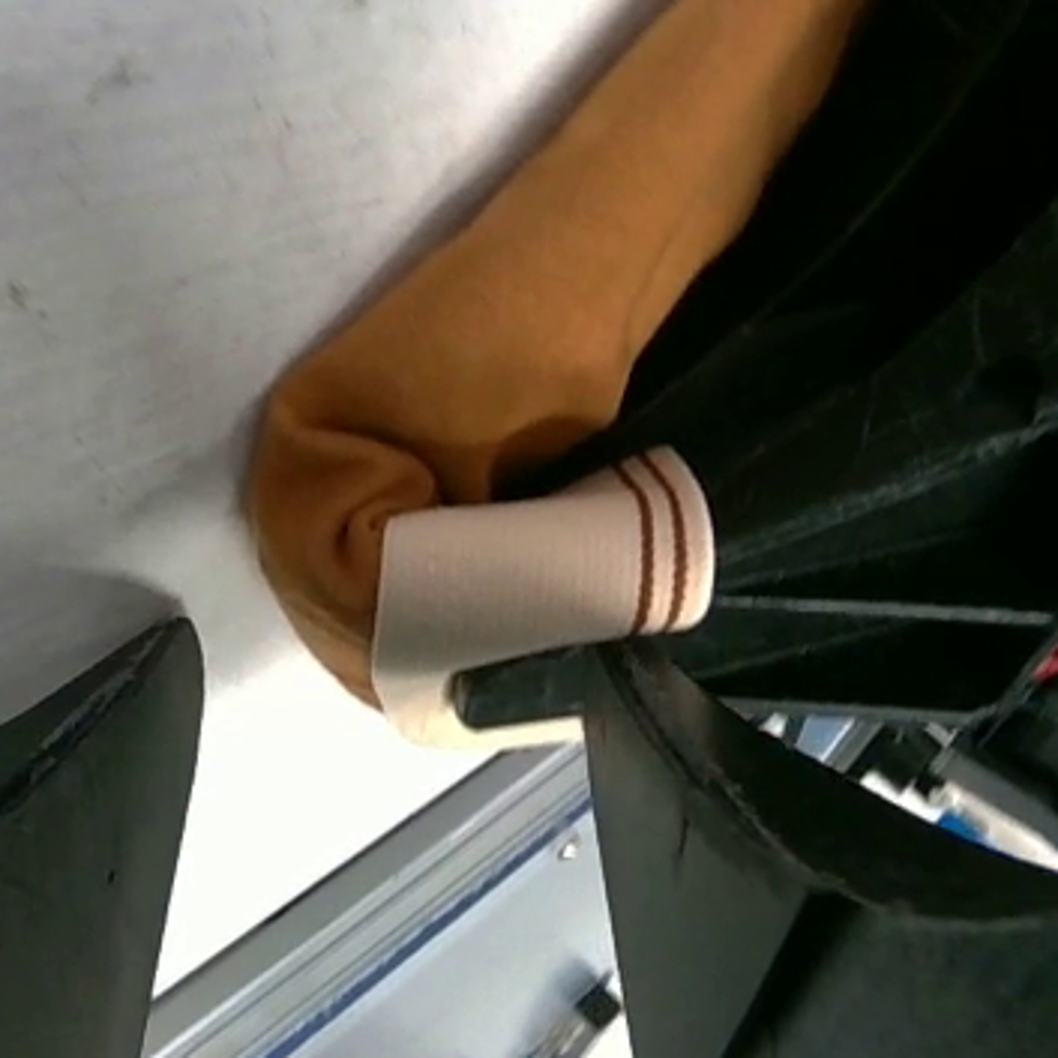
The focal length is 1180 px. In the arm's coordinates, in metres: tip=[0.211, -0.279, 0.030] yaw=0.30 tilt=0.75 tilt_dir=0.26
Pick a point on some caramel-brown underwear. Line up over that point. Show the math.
Caramel-brown underwear: pixel (588, 253)
Where the gripper would land: (378, 627)
Gap right in the image ≈ 0.038 m
Gap up in the image ≈ 0.038 m
Image right, in the arm's axes = (cos(yaw), sin(yaw)) = (cos(0.30), sin(0.30)) = (0.955, 0.296)
Image up, in the arm's axes = (-sin(yaw), cos(yaw)) = (-0.296, 0.955)
Move = gap right × image right + gap up × image up = 0.038 × (0.955, 0.296) + 0.038 × (-0.296, 0.955) = (0.025, 0.048) m
Goal = tip + move = (0.211, -0.279) + (0.025, 0.048) = (0.236, -0.231) m
Length of the move = √(0.025² + 0.048²) = 0.054 m
Lined up to begin with (within 0.02 m)? 0.054 ≥ 0.02, so no
